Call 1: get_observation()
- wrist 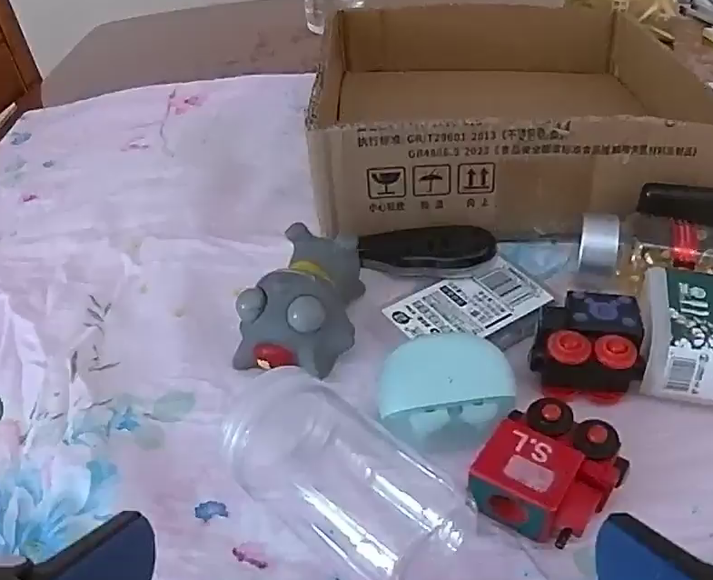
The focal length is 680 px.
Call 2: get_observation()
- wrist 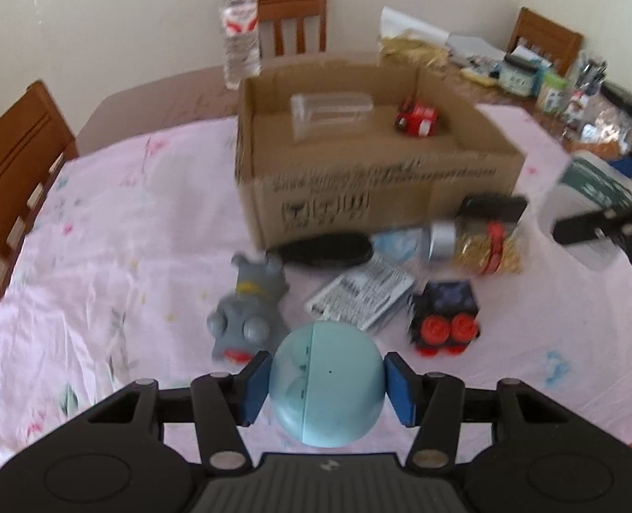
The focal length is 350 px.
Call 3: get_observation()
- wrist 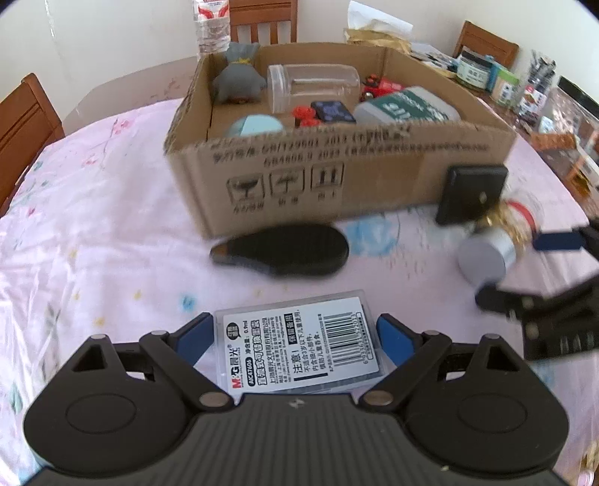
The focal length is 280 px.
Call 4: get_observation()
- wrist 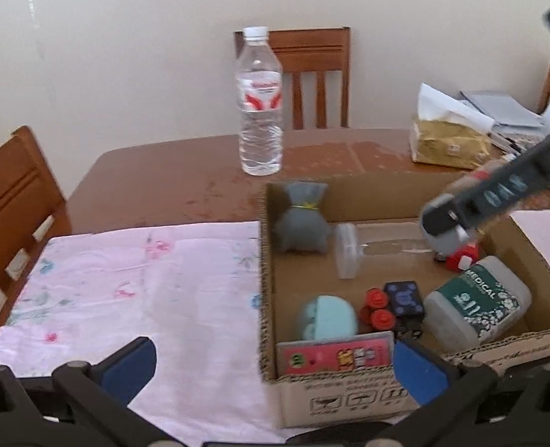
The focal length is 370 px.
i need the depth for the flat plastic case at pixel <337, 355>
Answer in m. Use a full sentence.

In camera coordinates, the flat plastic case at pixel <337, 355> has a depth of 0.254 metres.

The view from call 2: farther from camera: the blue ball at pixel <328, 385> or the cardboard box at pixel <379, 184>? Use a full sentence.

Between the blue ball at pixel <328, 385> and the cardboard box at pixel <379, 184>, the greater distance from the camera belongs to the cardboard box.

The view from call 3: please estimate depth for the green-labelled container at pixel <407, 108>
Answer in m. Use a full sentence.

The green-labelled container at pixel <407, 108> appears at a camera distance of 0.194 metres.

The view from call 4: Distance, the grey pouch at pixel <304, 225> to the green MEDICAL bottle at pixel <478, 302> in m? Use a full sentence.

The estimated distance from the green MEDICAL bottle at pixel <478, 302> to the grey pouch at pixel <304, 225> is 0.182 metres.

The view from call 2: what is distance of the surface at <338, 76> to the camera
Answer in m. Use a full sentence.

The camera sees the surface at <338, 76> at a depth of 0.418 metres.

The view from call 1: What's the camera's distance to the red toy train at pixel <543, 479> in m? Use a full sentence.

Along the camera's viewing axis, the red toy train at pixel <543, 479> is 0.232 metres out.

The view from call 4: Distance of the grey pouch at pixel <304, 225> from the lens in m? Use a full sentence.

The camera is separated from the grey pouch at pixel <304, 225> by 0.369 metres.

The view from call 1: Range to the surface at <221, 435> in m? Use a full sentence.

Looking through the camera, the surface at <221, 435> is about 0.291 metres away.

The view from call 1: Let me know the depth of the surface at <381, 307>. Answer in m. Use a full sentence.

The scene depth at the surface at <381, 307> is 0.347 metres.

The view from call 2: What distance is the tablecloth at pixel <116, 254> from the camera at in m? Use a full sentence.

Measured from the camera, the tablecloth at pixel <116, 254> is 0.295 metres away.

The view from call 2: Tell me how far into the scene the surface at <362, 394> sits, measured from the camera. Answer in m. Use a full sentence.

The photo places the surface at <362, 394> at a depth of 0.122 metres.

